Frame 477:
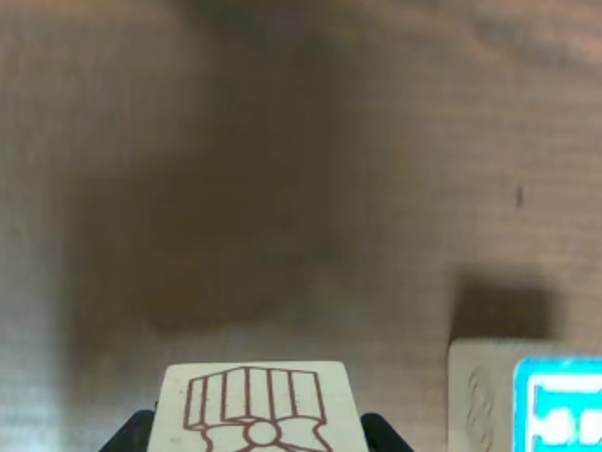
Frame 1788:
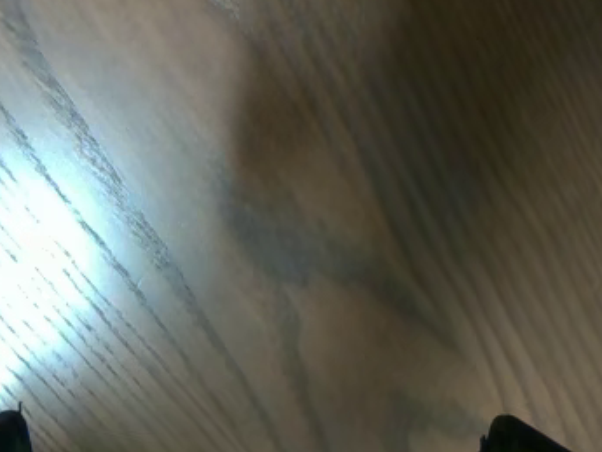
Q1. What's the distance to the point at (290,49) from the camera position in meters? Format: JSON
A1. {"estimate_m": 0.197}

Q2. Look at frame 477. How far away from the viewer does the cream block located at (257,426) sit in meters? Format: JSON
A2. {"estimate_m": 0.079}

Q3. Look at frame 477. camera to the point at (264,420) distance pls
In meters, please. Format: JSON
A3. {"estimate_m": 0.081}

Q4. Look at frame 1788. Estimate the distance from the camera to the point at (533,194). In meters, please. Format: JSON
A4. {"estimate_m": 0.225}

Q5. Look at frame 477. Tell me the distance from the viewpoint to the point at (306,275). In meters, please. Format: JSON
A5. {"estimate_m": 0.145}

